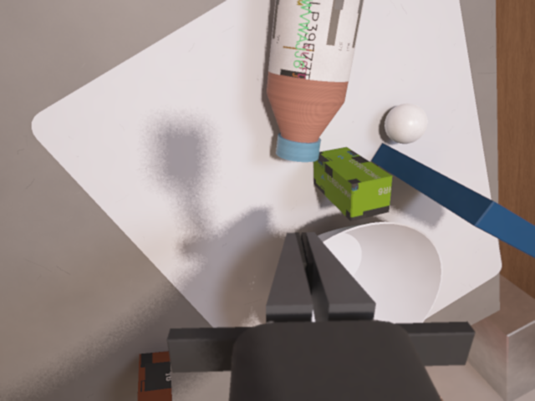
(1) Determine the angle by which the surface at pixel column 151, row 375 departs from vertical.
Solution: 0 degrees
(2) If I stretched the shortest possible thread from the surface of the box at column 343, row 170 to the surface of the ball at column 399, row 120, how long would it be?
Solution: 3.0 cm
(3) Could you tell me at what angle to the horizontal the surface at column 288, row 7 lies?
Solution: 62 degrees
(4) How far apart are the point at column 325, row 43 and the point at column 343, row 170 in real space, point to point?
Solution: 8.5 cm
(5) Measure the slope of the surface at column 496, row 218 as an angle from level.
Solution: 0 degrees
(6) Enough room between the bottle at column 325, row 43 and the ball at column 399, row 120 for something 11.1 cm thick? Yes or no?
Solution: no
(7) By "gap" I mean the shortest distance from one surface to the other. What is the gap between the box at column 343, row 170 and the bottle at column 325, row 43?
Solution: 1.1 cm
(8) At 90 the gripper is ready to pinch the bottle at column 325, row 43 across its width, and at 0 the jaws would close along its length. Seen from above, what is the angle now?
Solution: 84 degrees
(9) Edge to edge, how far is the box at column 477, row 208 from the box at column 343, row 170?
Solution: 2.3 cm
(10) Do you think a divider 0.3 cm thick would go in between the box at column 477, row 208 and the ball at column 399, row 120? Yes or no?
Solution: yes
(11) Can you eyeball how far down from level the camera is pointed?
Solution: 59 degrees
